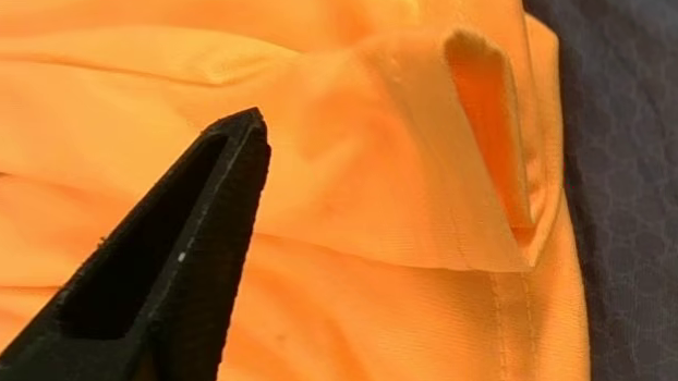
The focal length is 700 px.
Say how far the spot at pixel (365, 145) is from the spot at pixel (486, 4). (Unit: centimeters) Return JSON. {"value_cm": 4.4}
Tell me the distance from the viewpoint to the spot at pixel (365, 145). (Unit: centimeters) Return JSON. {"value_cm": 15.9}
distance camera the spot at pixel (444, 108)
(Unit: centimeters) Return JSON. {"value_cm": 14.4}
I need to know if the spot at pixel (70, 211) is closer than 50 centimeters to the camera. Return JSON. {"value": true}
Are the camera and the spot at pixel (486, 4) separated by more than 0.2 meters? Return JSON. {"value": false}
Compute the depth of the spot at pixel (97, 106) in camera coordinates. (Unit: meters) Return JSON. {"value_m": 0.224}
